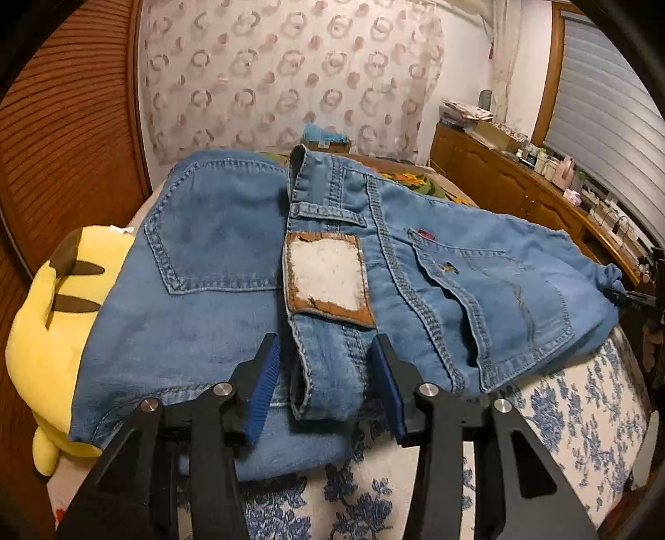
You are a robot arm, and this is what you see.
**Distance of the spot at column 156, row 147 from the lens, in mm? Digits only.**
1408

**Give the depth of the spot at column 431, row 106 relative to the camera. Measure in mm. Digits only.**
1637

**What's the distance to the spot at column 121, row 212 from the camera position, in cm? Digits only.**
65.8

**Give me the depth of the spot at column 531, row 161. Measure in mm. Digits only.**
1235

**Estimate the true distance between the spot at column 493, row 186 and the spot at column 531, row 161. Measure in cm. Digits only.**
40.3

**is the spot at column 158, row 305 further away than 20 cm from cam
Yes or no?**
No

